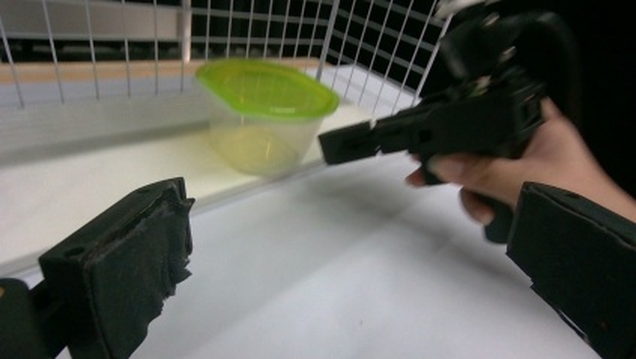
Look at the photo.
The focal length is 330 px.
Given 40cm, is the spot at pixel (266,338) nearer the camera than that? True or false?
true
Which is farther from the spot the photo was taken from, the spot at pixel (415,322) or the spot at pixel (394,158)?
the spot at pixel (394,158)
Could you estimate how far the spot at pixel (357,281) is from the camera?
22cm
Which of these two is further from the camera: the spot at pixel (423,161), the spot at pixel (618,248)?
the spot at pixel (423,161)
